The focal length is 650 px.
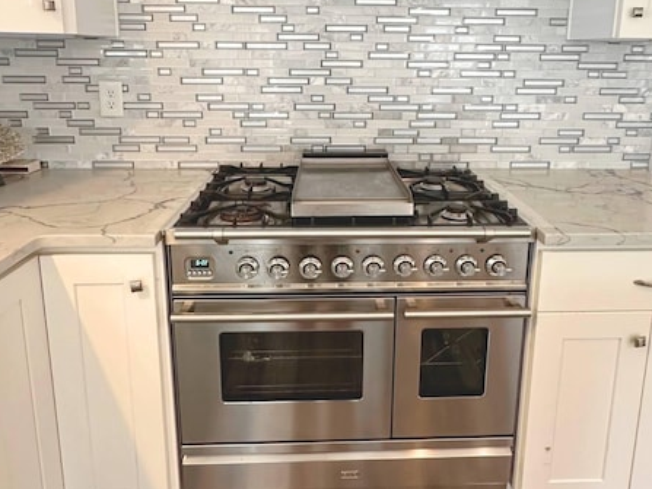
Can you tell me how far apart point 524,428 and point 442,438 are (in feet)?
0.77

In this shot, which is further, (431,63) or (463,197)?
(431,63)

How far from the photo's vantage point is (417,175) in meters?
2.21

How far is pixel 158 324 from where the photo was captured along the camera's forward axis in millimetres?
1702

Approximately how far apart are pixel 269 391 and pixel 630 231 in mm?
1057

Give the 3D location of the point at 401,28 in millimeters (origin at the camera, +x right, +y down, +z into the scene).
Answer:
(264, -750, 2239)

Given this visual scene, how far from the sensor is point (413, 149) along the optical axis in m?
2.35

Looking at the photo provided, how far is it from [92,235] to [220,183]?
1.81ft

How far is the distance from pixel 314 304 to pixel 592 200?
3.03 feet

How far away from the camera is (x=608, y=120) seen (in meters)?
2.33

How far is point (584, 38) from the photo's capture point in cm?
215

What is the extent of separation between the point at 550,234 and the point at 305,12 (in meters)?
1.16

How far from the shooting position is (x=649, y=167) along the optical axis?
238 cm

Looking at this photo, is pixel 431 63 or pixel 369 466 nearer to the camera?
pixel 369 466

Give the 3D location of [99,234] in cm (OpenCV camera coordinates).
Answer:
(-56, -3, 161)

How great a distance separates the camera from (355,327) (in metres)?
1.73

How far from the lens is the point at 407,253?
169cm

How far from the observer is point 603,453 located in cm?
185

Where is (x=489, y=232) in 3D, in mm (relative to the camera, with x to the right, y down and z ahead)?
(423, -30, 1663)

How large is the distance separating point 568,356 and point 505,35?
1151 mm
